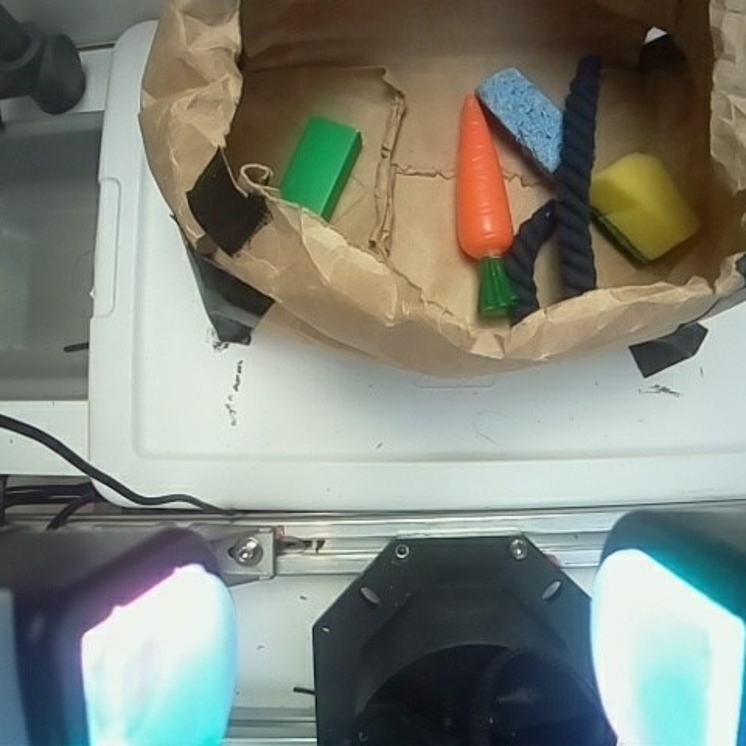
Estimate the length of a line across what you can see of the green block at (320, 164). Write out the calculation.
Actual size ≈ 3.3 cm
Edge pixels: (293, 152), (348, 177)
Size in pixels = √((348 − 293)² + (177 − 152)²) = 60 px
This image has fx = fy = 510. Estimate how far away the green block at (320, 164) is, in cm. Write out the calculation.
Depth = focal length × actual size / size in pixels = 510 × 3.3 / 60 = 28.1 cm
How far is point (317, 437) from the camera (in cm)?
28.7
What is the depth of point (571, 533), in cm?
27.9
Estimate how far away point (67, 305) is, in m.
0.349
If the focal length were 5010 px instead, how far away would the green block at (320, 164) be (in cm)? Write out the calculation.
Depth = focal length × actual size / size in pixels = 5010 × 3.3 / 60 = 275.6 cm
